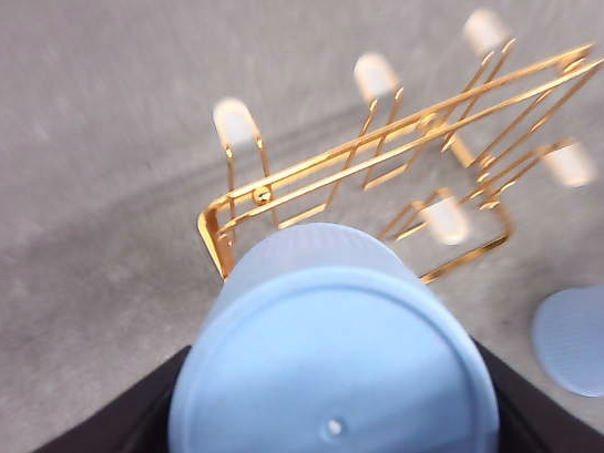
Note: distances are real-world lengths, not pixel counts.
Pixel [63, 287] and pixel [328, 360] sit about 0.339 m from each other.
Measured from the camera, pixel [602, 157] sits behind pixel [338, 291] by 0.358 m.
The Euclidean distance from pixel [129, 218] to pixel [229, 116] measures 0.168 m.
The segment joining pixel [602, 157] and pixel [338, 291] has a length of 0.450 m.
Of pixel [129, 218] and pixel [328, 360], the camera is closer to pixel [328, 360].
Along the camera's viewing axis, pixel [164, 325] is 0.370 m out.
